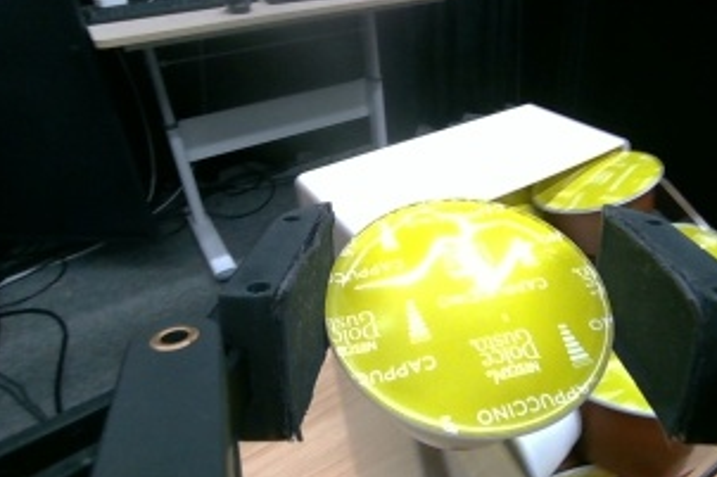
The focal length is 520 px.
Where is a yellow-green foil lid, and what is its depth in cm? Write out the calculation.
Pixel: (468, 314)
Endpoints: (336, 352), (600, 286)
Apparent span = √((600 − 336)² + (352 − 286)²) = 272 px
Physical span ≈ 4.6 cm
Depth = focal length × physical span ÷ apparent span = 520 × 4.6 ÷ 272 = 8.8 cm
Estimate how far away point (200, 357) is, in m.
0.062
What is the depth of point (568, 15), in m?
1.410
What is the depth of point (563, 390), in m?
0.077
